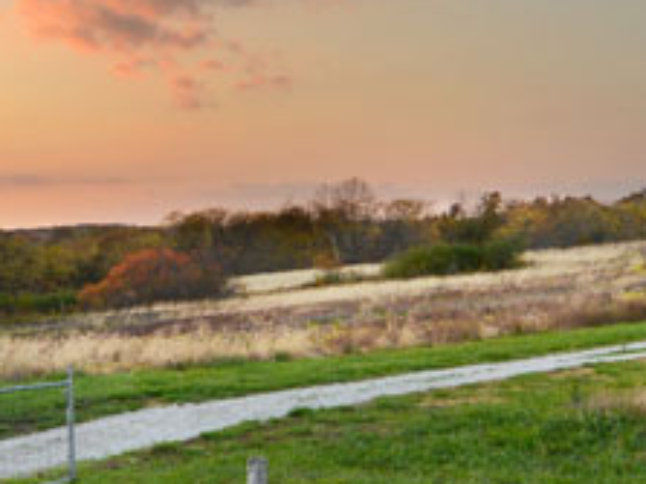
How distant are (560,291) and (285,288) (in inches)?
1084

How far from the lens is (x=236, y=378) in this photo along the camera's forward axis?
27.2 m

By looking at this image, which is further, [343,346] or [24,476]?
[343,346]

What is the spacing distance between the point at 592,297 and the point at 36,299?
2802cm

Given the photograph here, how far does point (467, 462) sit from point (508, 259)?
5942cm

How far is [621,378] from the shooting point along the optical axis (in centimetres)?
2431

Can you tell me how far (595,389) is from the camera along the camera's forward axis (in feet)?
72.7

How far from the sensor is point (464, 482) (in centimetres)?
1537

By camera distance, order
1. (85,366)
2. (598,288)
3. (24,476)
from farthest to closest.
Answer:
(598,288)
(85,366)
(24,476)

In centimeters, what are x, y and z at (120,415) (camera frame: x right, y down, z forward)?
(-306, 258, 2276)

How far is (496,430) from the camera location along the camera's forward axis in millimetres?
18795

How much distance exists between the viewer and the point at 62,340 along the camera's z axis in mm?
39001

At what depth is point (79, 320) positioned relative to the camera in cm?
5615

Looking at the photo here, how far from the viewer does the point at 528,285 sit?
2182 inches

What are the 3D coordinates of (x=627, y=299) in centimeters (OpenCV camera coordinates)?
(763, 148, 4013)

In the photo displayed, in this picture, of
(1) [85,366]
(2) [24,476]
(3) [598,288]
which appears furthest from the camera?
(3) [598,288]

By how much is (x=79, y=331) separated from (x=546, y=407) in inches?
1106

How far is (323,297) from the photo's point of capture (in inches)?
2393

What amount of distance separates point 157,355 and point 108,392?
26.0ft

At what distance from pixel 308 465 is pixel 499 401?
520 cm

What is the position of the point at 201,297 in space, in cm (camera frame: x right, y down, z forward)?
(-608, 268, 7492)

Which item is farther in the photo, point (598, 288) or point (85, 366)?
point (598, 288)
